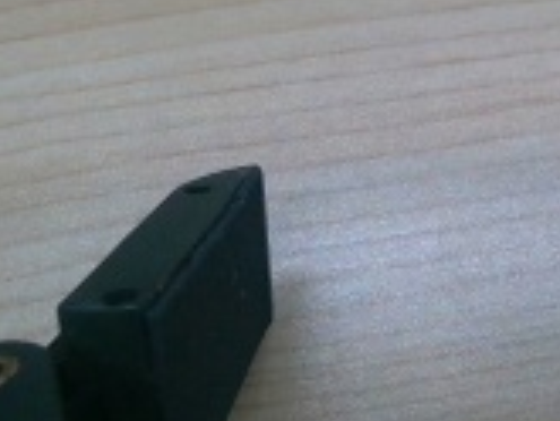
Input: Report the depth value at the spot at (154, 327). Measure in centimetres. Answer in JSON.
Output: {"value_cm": 6.7}
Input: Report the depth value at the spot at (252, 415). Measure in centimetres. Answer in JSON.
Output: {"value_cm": 10.9}
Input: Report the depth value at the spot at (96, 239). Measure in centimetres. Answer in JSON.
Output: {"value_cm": 12.5}
